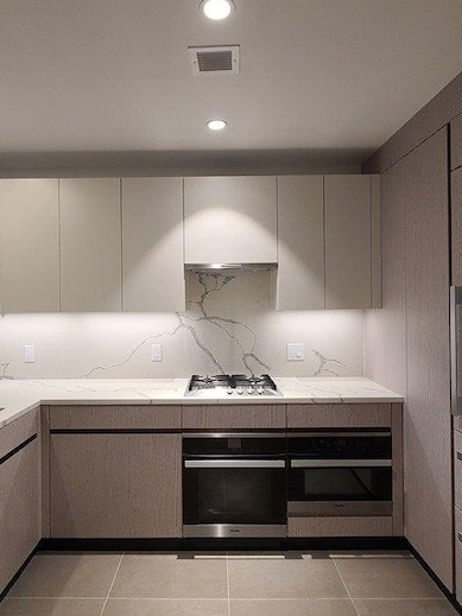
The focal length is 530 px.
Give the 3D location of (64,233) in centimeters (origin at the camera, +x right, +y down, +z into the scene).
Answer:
(-109, -49, 339)

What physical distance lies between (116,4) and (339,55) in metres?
0.93

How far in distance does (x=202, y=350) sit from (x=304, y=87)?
1.96 m

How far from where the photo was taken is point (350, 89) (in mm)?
2540

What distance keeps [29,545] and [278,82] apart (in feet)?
9.01

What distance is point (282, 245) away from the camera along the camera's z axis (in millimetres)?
3459

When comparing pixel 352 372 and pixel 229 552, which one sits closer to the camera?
pixel 229 552

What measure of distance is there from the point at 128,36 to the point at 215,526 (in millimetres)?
2601

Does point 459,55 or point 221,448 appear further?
point 221,448

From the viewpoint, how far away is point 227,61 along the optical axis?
7.13ft

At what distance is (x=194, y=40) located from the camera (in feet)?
6.60

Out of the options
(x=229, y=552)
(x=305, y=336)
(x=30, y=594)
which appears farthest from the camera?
(x=305, y=336)

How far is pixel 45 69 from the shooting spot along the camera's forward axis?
2.23 meters

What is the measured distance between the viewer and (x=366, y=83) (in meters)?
2.47

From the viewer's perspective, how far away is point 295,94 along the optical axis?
101 inches

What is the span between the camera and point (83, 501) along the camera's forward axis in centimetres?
310

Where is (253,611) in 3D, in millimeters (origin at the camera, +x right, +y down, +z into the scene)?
(104, 1441, 2543)

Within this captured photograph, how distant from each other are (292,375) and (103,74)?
2.40m

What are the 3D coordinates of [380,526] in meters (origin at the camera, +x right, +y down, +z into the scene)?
(0.87, 1.28, 3.16)

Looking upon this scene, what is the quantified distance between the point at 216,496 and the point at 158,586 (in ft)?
1.92

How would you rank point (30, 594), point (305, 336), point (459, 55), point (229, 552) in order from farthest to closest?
point (305, 336) > point (229, 552) > point (30, 594) > point (459, 55)

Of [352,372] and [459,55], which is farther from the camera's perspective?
[352,372]

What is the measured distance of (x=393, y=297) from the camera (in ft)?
10.7
